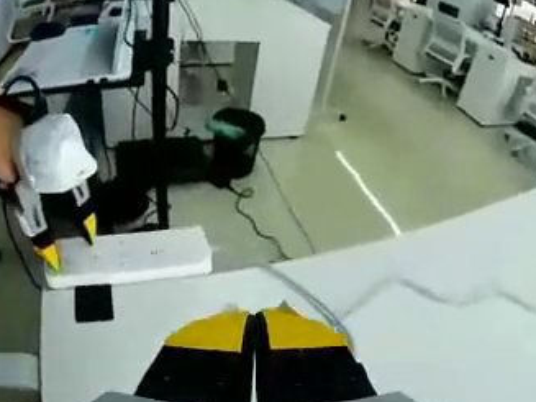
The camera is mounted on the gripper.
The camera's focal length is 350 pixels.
1. dist the black bin at 240,128 to the power strip at 136,256? Answer in millimeters. Reply in plain English.
1227mm
2. What would a ruler say the black bin is, lengthwise? Answer in millimeters. Reply in plain English.
Approximately 353mm.
3. How about the black bin, does it exceed 490mm across? True or false?
false
4. Which one is closer up, the black bin or the power strip? Reply in plain English.
The power strip is nearer.
